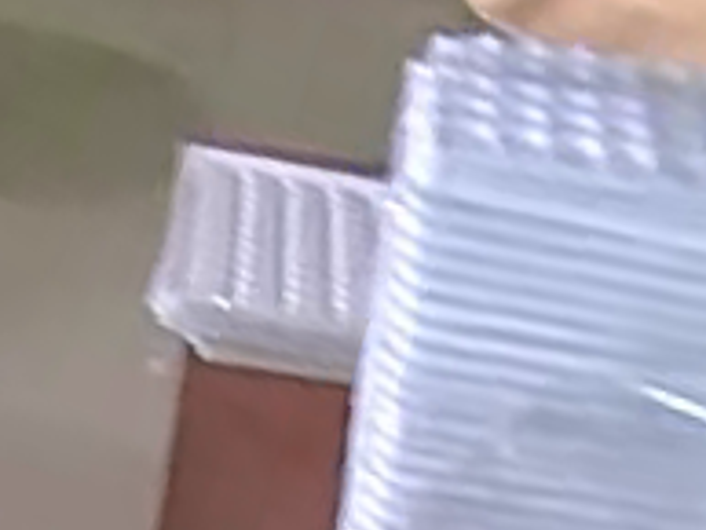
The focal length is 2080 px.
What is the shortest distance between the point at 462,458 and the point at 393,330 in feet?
0.11

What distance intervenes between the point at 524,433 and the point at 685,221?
0.06 meters

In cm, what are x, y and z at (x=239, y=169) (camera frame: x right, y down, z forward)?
(-4.0, -3.4, 74.2)

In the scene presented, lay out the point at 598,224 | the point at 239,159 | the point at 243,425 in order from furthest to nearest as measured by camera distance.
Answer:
the point at 239,159
the point at 243,425
the point at 598,224

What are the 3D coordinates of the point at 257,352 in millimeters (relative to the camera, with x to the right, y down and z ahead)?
(-31, 28, 670)

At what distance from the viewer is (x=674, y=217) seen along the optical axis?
452mm

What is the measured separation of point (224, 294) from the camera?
2.188 ft

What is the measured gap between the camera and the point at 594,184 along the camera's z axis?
17.51 inches

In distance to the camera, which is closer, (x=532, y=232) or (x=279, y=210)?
(x=532, y=232)

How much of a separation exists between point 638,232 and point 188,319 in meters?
0.25

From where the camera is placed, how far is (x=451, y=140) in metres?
0.45

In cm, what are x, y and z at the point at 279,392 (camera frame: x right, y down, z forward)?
(-2.4, 4.1, 67.1)

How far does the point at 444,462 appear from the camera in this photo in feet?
1.54

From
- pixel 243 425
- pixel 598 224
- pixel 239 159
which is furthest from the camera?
pixel 239 159

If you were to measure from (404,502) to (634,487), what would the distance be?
0.175 feet

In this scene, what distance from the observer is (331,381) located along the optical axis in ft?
2.21

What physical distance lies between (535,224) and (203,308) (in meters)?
0.23

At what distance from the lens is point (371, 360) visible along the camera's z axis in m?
0.47

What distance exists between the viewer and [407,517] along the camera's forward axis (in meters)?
0.48

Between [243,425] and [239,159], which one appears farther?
[239,159]

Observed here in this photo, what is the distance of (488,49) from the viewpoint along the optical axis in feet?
1.65

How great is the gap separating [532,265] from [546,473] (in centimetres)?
4.8

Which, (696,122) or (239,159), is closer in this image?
(696,122)
